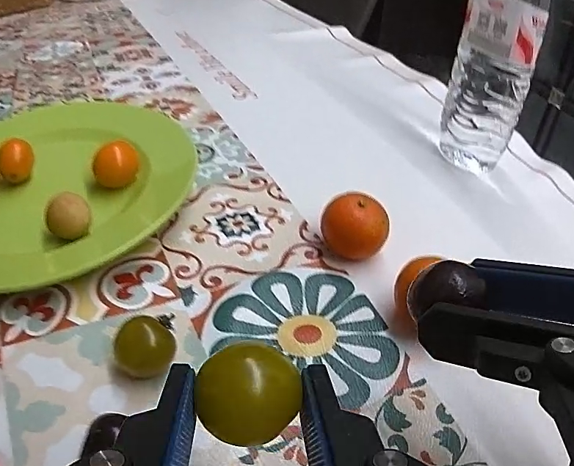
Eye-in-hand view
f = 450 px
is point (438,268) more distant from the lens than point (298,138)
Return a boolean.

false

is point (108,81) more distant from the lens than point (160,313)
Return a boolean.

true

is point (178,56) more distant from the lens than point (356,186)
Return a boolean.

true

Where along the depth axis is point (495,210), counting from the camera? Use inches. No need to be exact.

13 inches

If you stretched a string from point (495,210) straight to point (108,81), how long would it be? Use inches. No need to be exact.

16 inches

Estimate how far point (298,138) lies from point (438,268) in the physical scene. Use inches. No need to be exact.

10 inches

